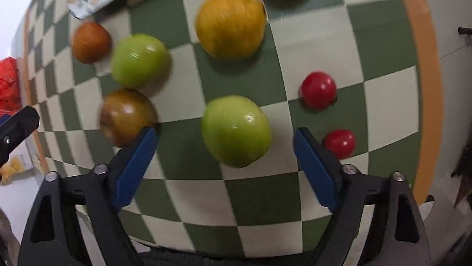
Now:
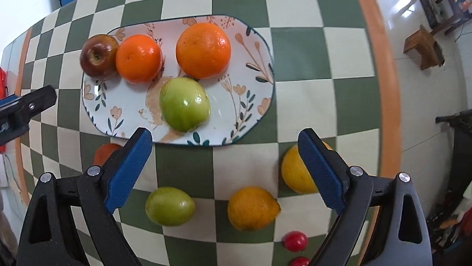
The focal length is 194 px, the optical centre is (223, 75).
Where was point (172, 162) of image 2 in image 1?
[144, 18]
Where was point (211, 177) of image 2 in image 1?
[184, 16]
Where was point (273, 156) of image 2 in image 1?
out of view
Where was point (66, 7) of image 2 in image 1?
out of view
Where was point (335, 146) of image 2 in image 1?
out of view
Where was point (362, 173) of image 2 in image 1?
on the gripper
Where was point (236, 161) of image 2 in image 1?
out of view
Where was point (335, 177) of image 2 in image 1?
on the gripper
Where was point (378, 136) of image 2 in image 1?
out of view
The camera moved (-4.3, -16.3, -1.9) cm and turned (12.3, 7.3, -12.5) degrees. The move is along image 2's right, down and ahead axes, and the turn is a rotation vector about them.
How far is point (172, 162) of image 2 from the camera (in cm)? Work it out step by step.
Same point in image 1: (144, 18)
Lens distortion: too large to triangulate
Estimated depth ~ 23.5 cm
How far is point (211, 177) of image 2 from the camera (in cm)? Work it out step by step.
Same point in image 1: (184, 16)
Lens distortion: too large to triangulate
Estimated depth ~ 22.5 cm
